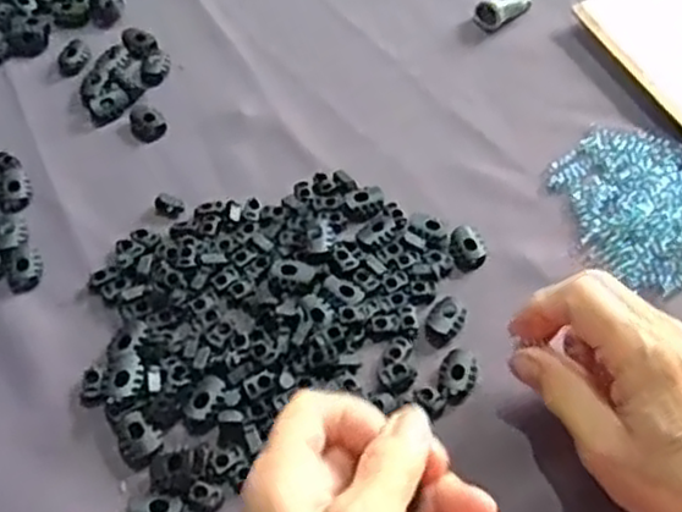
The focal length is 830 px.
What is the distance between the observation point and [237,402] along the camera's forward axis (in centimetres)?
38.0

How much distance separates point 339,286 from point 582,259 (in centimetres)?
12.9

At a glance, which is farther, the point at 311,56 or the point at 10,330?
the point at 311,56

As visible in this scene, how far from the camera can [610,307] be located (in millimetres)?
328

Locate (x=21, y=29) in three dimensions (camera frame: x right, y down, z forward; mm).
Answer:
(-201, -144, 532)

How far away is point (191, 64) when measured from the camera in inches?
20.41

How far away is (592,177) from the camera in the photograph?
0.456 metres

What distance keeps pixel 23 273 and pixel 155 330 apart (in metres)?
0.078

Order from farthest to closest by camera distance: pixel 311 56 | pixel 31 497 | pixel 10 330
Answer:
pixel 311 56 > pixel 10 330 > pixel 31 497

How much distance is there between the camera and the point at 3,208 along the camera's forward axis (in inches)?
17.88

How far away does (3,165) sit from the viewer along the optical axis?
47.3 cm

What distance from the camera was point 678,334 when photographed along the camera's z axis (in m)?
0.327

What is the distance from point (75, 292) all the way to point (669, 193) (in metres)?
0.315

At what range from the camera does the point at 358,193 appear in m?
0.450

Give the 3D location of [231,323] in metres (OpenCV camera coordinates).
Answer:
(-0.052, 0.031, 0.409)

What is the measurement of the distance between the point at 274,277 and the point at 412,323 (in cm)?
7.2

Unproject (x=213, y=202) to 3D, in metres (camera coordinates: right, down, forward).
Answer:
(-0.068, -0.030, 0.453)

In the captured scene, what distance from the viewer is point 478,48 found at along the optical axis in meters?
0.528

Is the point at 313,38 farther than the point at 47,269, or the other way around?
the point at 313,38

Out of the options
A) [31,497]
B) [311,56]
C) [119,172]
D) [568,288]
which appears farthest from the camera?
[311,56]

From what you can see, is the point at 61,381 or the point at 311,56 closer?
the point at 61,381

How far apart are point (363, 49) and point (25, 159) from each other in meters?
0.212

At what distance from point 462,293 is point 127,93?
0.231 m
